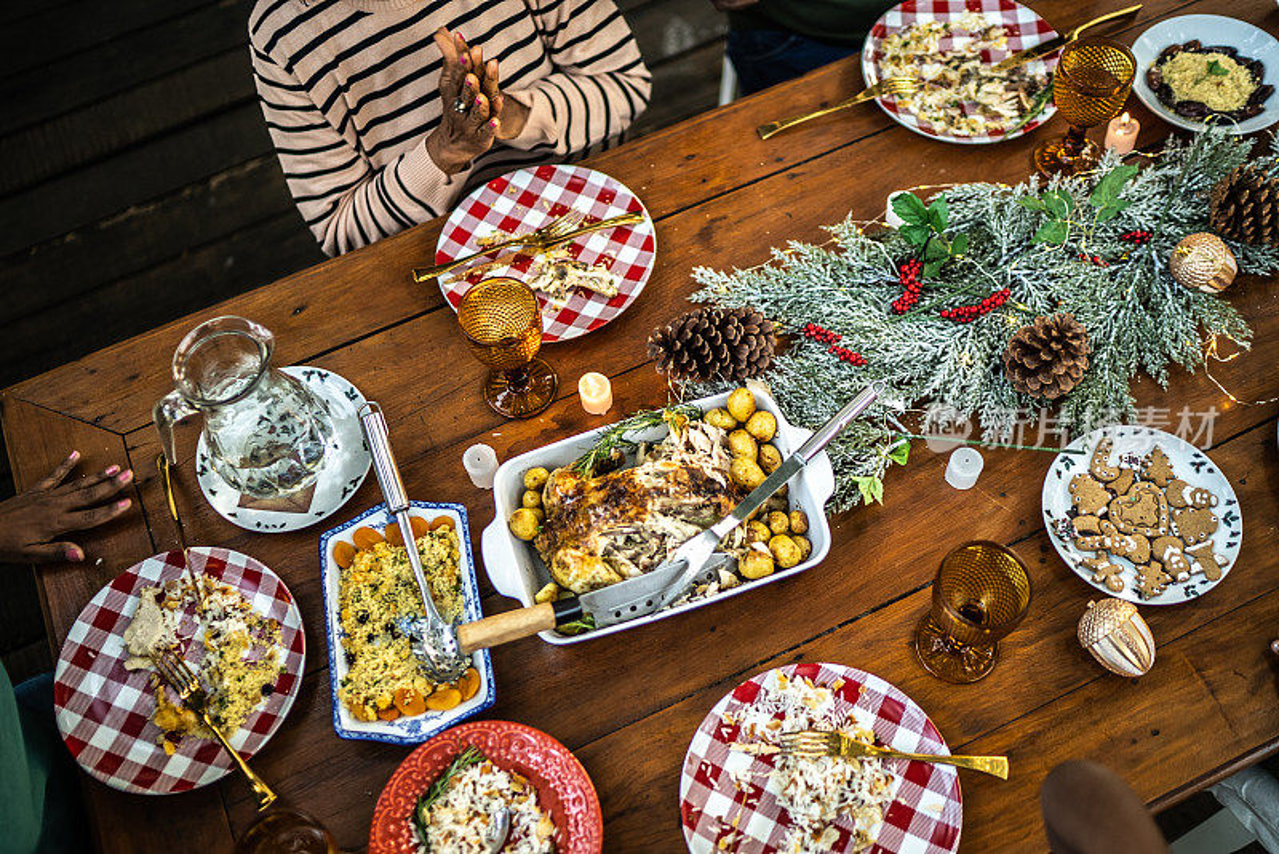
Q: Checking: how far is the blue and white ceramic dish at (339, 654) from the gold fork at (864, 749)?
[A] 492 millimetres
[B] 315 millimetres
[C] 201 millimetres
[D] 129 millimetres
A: A
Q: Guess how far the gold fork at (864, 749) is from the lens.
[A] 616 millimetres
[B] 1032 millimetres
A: B
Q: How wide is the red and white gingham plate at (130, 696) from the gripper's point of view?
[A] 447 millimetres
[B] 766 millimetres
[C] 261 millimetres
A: C
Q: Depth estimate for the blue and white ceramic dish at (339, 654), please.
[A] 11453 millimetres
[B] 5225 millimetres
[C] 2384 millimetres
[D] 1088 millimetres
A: D
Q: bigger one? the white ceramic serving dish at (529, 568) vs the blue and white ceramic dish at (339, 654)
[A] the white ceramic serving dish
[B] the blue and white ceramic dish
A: A
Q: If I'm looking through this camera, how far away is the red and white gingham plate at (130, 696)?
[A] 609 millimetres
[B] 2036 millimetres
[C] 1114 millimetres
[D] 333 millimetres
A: C
